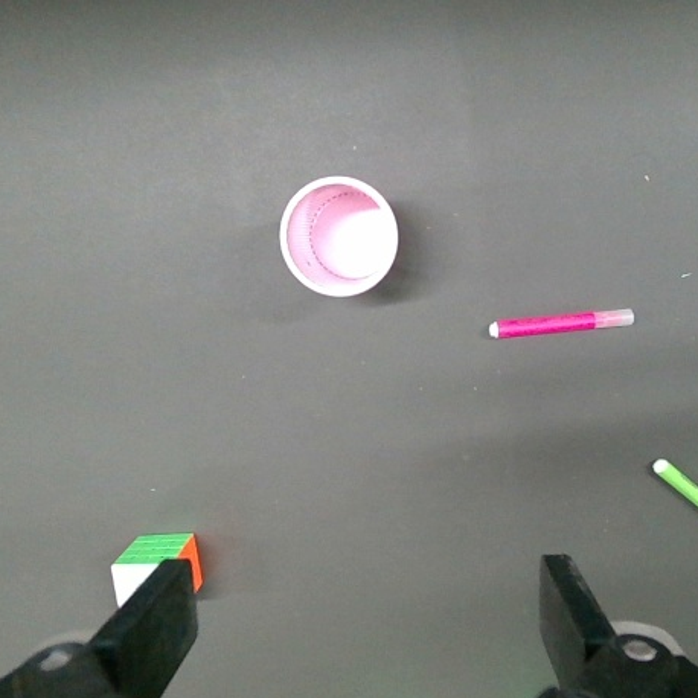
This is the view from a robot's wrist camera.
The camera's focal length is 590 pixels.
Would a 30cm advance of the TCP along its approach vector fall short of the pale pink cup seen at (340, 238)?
yes
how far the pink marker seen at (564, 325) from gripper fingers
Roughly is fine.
Looks like 43cm.
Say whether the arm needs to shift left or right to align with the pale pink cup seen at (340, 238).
Hmm, left.
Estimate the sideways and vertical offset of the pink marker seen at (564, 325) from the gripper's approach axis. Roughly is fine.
The gripper should go 16cm to the right and 7cm up.
